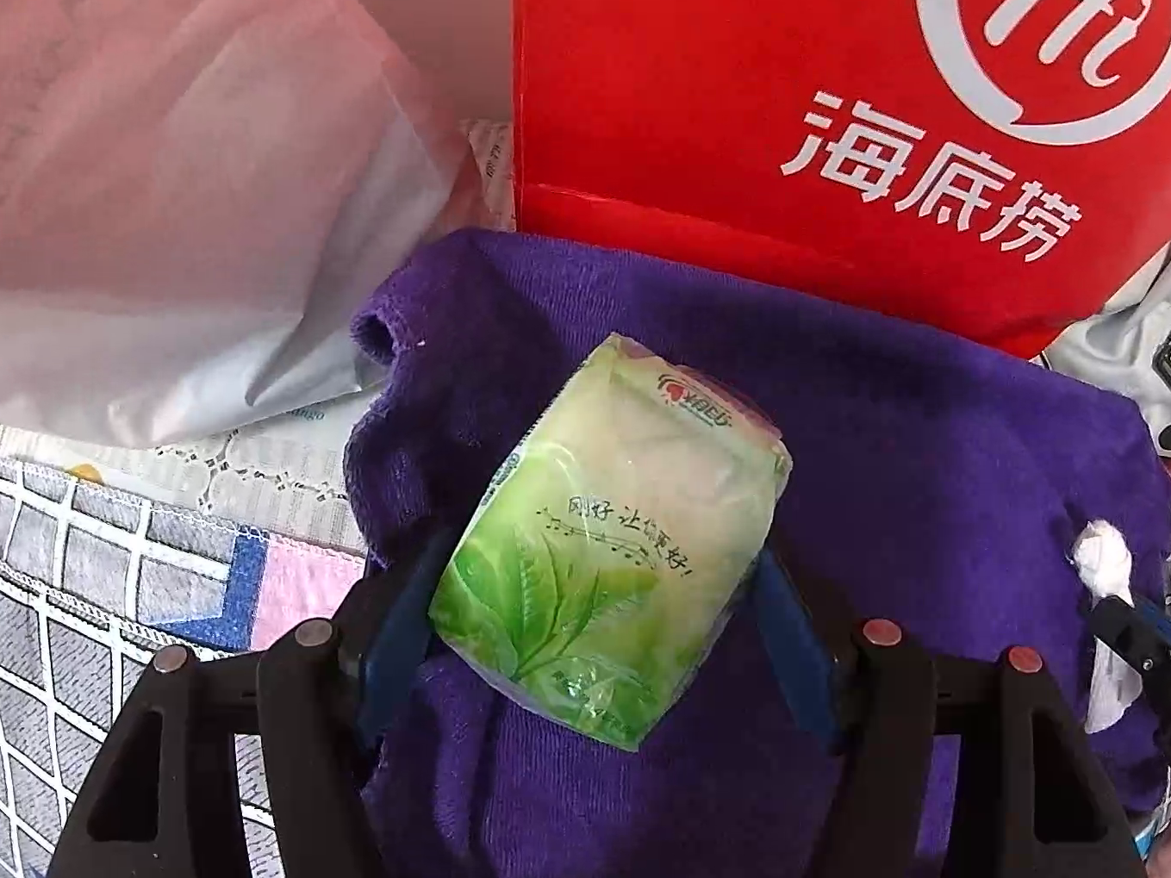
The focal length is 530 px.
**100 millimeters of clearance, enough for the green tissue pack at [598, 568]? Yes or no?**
yes

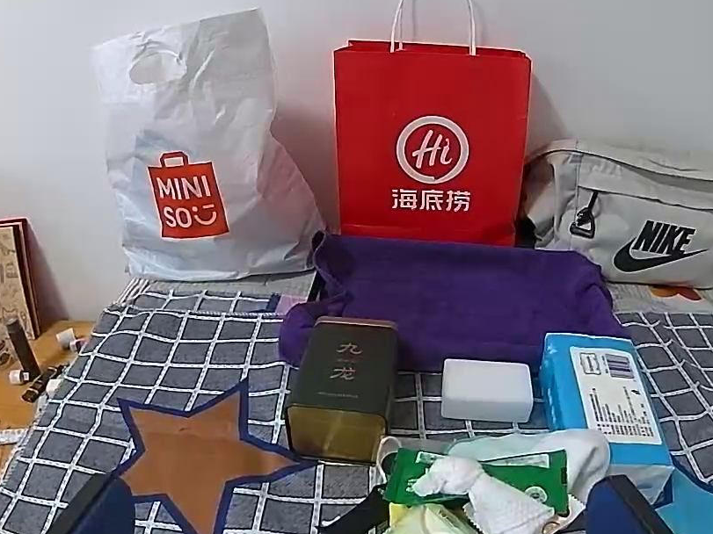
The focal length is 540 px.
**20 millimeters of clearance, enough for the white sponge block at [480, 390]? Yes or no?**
no

